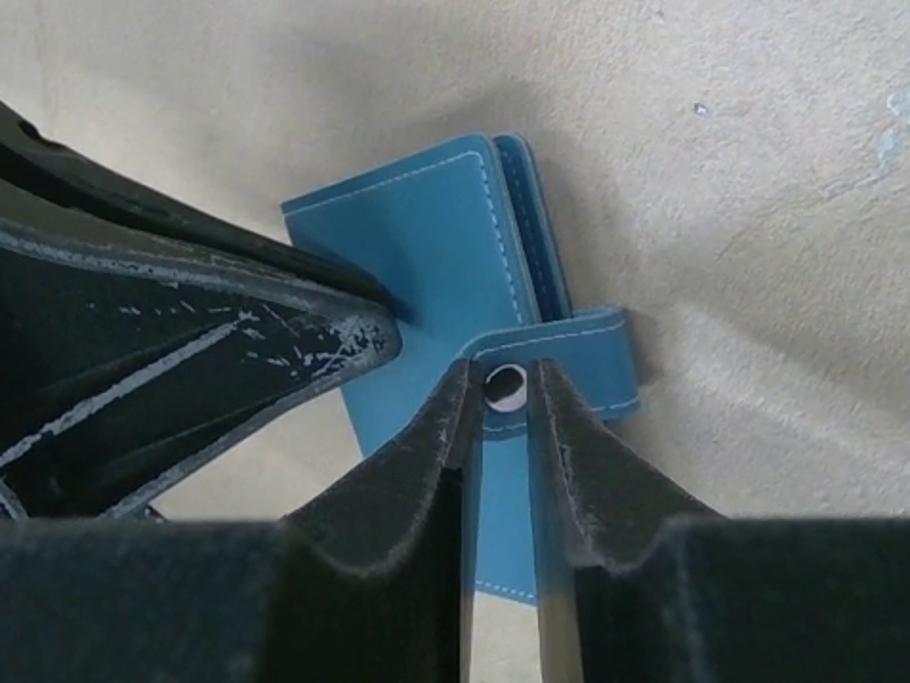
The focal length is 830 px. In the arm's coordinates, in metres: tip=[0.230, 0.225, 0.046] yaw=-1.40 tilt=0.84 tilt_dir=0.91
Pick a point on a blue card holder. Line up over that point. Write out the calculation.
Blue card holder: pixel (437, 222)
Going straight down, the gripper lands at: (566, 339)
Offset right in the image ≈ -0.032 m
Offset up in the image ≈ 0.020 m
Image right, in the arm's axes = (cos(yaw), sin(yaw)) = (cos(-1.40), sin(-1.40)) = (0.170, -0.985)
Image up, in the arm's axes = (-sin(yaw), cos(yaw)) = (0.985, 0.170)
Move = offset right · image right + offset up · image up = -0.032 · (0.170, -0.985) + 0.020 · (0.985, 0.170) = (0.014, 0.035) m
New position = tip + move = (0.230, 0.225) + (0.014, 0.035) = (0.244, 0.260) m
Length of the move = √(0.014² + 0.035²) = 0.038 m
Lined up before moving (within 0.02 m)? 0.038 ≥ 0.02, so no
